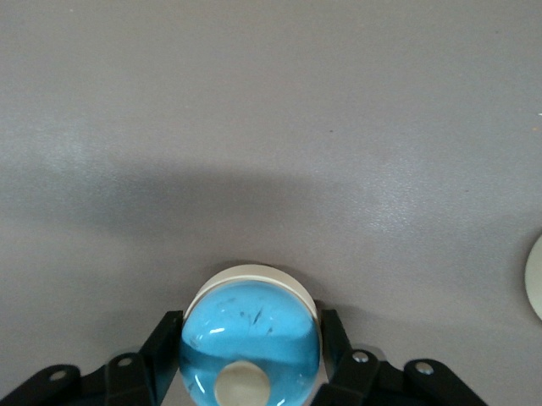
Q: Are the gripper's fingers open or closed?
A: Partly open, around an object
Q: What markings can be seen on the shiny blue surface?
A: It has a few small dark scuffs or smudges.
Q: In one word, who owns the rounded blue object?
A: I can't tell who owns it from the photo.
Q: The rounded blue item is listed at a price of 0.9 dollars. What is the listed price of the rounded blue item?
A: 0.9 dollars
Q: Report the depth value at the point at (466, 235). Round it.
A: 16 cm
Q: Estimate depth: the blue bell located at (249, 334). Round it.
A: 12 cm
